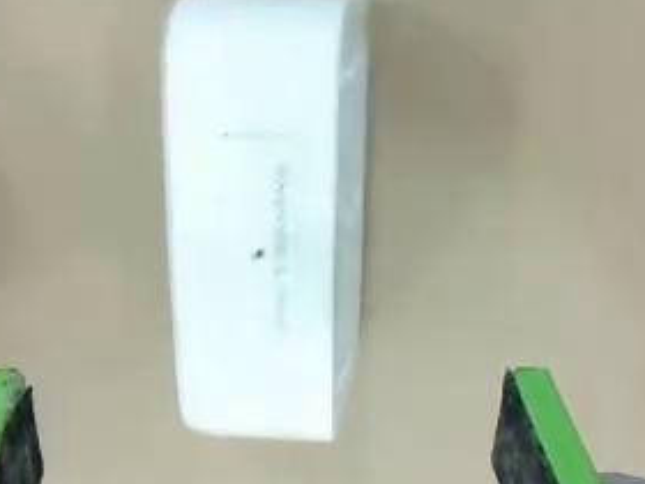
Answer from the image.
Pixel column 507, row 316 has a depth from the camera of 29.3cm.
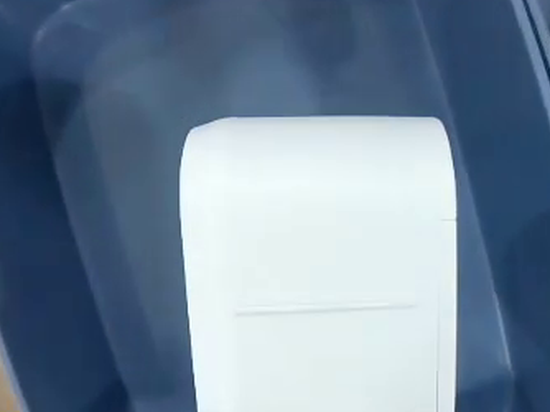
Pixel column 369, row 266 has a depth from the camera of 9.6cm.
